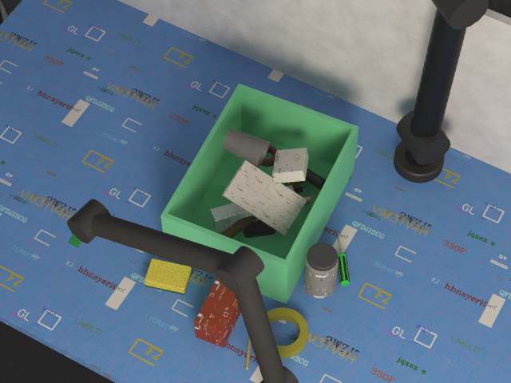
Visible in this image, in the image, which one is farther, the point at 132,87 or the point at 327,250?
the point at 132,87

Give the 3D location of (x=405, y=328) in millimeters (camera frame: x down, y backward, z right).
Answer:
(300, -2764, 328)

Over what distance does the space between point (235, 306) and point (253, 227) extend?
0.813 ft

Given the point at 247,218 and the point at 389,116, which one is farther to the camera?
the point at 389,116

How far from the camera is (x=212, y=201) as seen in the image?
2.942m

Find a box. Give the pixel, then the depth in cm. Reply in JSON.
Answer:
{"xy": [217, 315], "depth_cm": 269.7}

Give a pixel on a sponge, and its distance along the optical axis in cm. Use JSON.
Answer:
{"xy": [168, 276], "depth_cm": 280.2}

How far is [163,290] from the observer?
2.812m

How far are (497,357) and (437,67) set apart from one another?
63.9 centimetres

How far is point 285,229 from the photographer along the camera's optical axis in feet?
9.284

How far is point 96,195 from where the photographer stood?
295.4 centimetres

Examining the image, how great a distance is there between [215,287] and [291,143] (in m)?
0.455

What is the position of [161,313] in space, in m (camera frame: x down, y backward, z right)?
(0.269, -2.783, -0.207)

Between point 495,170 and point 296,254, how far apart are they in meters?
0.595

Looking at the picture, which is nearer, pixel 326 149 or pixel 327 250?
pixel 327 250

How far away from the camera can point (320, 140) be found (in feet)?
9.660

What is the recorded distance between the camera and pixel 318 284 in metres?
2.747

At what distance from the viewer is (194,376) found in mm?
2699

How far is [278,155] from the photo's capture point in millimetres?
2853
